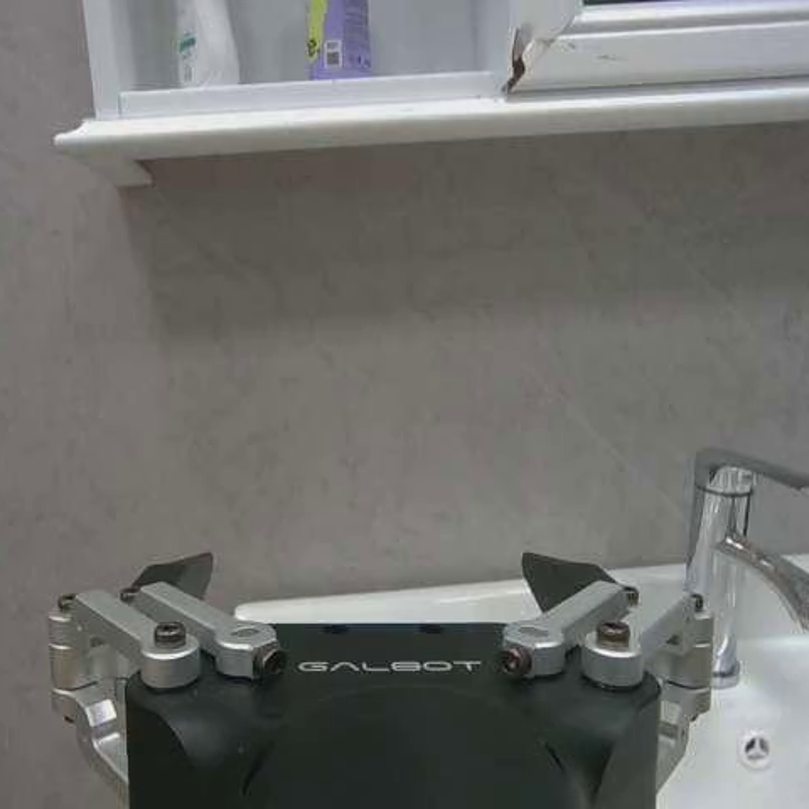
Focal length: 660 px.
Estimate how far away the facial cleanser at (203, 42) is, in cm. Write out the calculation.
Actual size ≈ 4.0 cm
Endpoints: (177, 44), (235, 41)
Size in the image = √((235 − 177)² + (44 − 41)²) = 58 px
Distance from the camera = focal length × actual size / size in the image = 660 × 4.0 / 58 = 45.5 cm
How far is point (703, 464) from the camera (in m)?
0.513
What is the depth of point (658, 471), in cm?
59.7
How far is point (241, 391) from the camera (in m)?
0.576
